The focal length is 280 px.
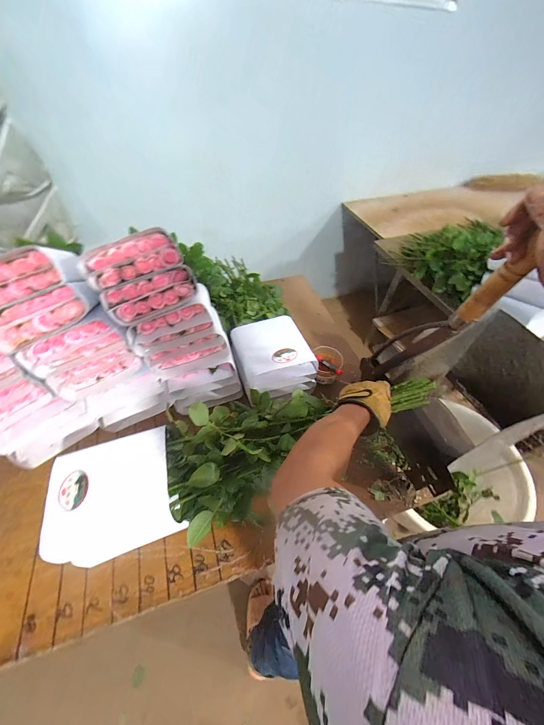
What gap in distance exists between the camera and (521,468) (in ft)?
3.257

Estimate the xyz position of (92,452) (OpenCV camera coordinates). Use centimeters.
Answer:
(-34.6, 17.3, 53.6)

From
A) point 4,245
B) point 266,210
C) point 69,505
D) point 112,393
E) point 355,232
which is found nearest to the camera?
point 69,505

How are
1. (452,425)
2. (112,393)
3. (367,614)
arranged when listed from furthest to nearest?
(452,425), (112,393), (367,614)

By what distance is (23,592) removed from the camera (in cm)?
51.9

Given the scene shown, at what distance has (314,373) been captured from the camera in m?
0.733

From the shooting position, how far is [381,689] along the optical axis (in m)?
0.100

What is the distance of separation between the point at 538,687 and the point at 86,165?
154.4cm

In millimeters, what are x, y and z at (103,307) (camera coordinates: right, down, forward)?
(-333, -109, 550)

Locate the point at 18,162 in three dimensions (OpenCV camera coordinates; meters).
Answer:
(-0.807, -0.638, 0.885)

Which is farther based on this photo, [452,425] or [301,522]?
[452,425]

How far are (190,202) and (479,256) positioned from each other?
1.224 meters

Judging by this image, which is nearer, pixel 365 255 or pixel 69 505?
pixel 69 505

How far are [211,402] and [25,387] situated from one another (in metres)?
0.399

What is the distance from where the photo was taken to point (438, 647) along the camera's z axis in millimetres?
106

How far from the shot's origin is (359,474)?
26.47 inches

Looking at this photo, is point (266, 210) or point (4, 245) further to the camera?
point (266, 210)

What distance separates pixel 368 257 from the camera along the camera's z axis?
5.754 feet

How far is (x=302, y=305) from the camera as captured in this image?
3.308 ft

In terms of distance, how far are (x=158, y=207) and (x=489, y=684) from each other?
5.362 ft

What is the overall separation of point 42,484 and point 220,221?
4.309 ft

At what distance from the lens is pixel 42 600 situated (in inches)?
20.24

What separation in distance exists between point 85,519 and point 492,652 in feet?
1.948
